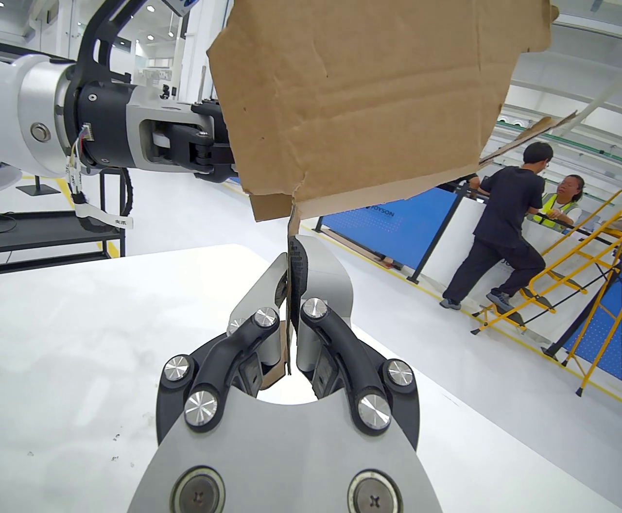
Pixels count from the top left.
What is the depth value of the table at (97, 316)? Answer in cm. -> 36.3 cm.
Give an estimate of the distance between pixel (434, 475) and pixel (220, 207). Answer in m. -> 2.975 m.
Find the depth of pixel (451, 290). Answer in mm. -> 2298 mm.
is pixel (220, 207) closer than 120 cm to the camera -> Nope.
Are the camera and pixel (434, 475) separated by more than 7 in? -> Yep.
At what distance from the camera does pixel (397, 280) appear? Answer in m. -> 2.491 m.
